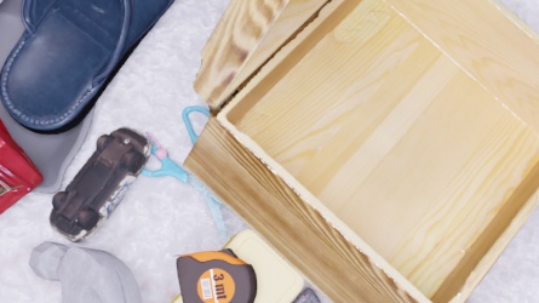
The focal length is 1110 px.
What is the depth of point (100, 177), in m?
0.95
